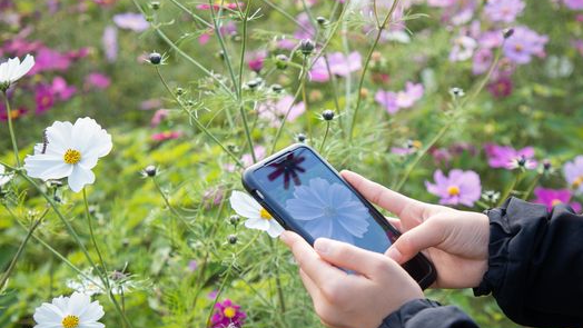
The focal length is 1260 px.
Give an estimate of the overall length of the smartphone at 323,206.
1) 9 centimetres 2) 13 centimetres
2

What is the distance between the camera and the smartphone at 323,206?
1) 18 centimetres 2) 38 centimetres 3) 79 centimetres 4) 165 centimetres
3

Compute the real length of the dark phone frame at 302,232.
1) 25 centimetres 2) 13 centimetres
2

